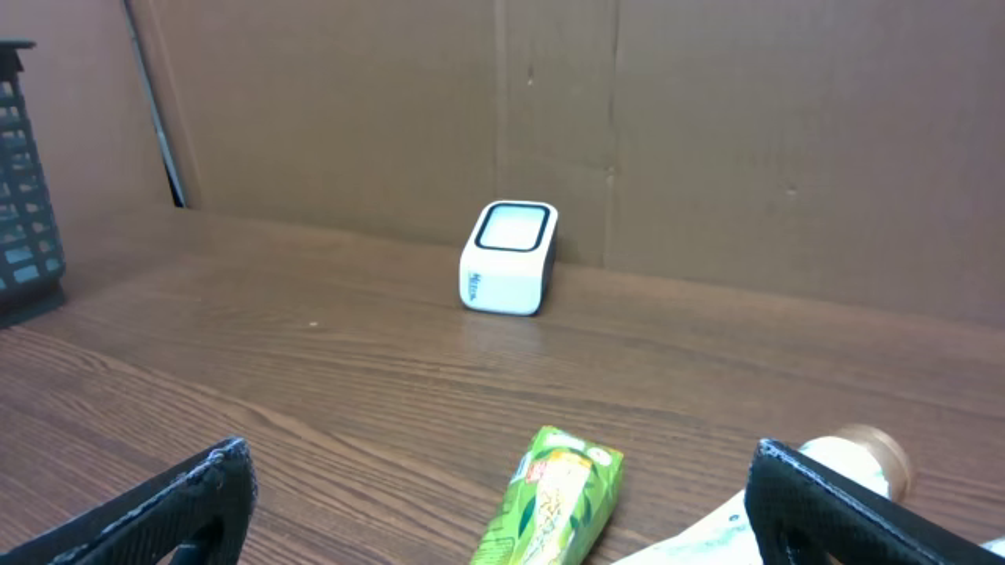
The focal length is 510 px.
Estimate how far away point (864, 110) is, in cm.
47.1
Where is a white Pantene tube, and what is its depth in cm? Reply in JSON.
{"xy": [859, 452], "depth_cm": 28.5}
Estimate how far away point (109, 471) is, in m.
0.350
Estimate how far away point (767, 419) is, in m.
0.380
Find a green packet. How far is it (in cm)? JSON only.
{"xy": [559, 499], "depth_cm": 26.3}
